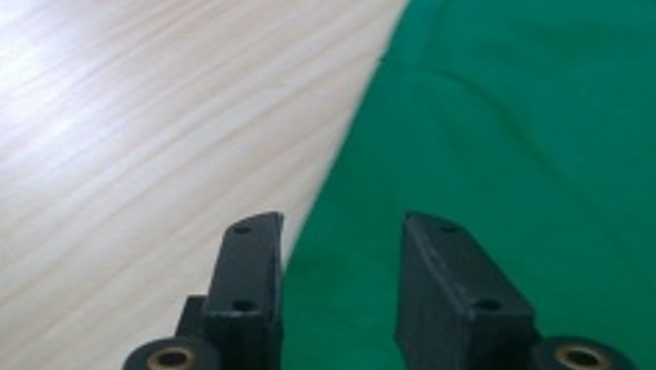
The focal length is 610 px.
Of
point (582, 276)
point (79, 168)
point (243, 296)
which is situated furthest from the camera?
point (79, 168)

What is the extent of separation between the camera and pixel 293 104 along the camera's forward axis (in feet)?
0.677

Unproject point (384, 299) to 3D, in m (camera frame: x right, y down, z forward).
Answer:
(0.015, 0.031, 0.164)

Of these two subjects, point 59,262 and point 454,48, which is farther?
point 454,48

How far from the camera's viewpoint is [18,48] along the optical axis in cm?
24.0

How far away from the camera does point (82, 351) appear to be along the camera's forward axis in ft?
0.539

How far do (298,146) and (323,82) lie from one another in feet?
0.091

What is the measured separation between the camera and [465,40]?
21.3cm

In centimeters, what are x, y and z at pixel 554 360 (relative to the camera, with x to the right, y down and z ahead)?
(2.6, 2.0, 6.9)

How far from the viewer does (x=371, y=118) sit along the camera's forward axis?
0.199 meters

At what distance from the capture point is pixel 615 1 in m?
0.215

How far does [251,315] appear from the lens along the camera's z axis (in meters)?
0.072

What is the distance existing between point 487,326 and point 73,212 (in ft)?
0.512

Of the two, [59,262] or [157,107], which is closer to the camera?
[59,262]

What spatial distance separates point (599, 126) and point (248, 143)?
0.355ft

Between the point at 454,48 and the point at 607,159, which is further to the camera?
the point at 454,48

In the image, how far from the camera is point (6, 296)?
0.581 ft

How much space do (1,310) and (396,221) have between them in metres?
0.122

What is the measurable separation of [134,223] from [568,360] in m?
0.147

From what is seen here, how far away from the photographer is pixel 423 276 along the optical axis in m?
0.092

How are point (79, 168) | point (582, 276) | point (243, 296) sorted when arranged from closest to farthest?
1. point (243, 296)
2. point (582, 276)
3. point (79, 168)

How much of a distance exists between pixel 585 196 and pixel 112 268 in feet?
0.458

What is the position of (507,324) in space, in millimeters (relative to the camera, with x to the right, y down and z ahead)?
(22, 17, 74)
